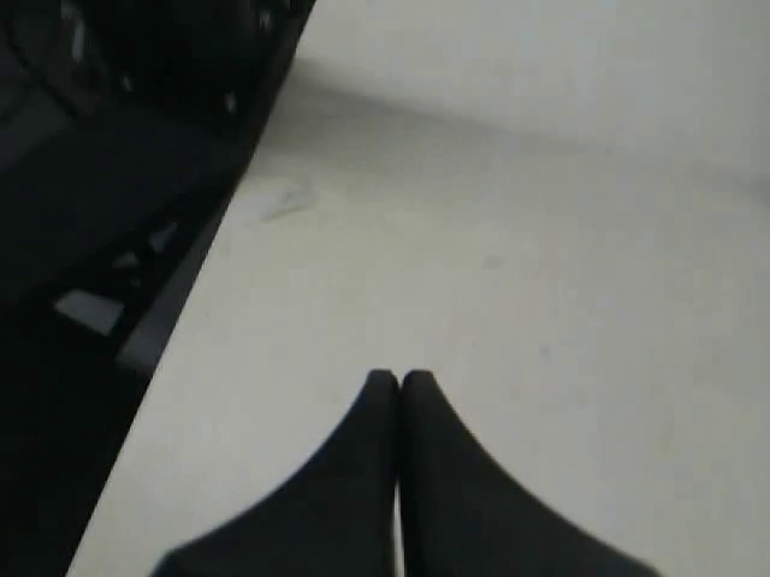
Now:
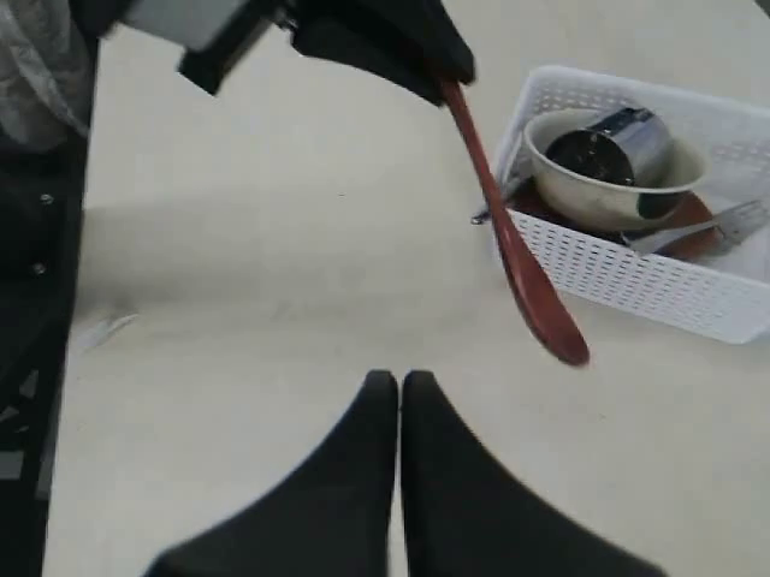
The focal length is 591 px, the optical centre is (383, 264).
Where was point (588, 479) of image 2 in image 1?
[758, 523]
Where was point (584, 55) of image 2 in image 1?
out of view
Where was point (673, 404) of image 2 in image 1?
out of view
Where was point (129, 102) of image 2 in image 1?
out of view
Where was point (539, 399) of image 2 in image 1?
[718, 418]
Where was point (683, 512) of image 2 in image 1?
out of view
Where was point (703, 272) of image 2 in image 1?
out of view
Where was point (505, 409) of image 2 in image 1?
[677, 418]
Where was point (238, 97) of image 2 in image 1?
out of view
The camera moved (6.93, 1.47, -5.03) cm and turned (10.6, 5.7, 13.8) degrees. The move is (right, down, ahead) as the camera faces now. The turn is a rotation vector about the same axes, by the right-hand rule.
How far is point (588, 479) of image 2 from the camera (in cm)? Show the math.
Match in image 1: (758, 523)
Lens distortion: small
With the camera's turn undone = (758, 523) rotated by (-10.6, -5.7, -13.8) degrees = (772, 546)
Shift in x = 772 - 588 = 184 px
Pixels from centre = 772 - 383 = 389 px
Depth = (focal length * move right - pixels from centre * move ahead) / shift = (591 * 6.93 - 389 * (-5.03)) / 184 = (4095.63 - (-1956.67)) / 184 = 6052.3 / 184 = 32.9 cm
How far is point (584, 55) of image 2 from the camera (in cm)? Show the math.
Match in image 1: out of view, so can't triangulate
Depth ~ 58.5 cm
